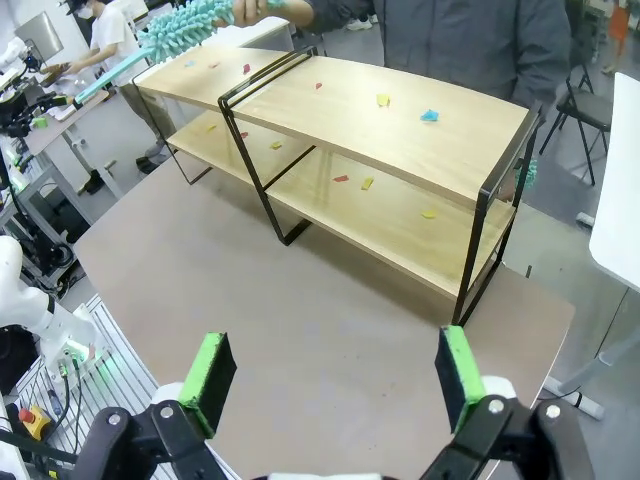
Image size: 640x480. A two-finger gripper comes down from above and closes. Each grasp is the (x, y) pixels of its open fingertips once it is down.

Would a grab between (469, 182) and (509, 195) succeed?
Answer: Yes

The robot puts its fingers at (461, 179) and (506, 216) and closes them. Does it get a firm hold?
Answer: Yes

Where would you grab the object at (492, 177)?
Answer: [[478, 180], [504, 192]]

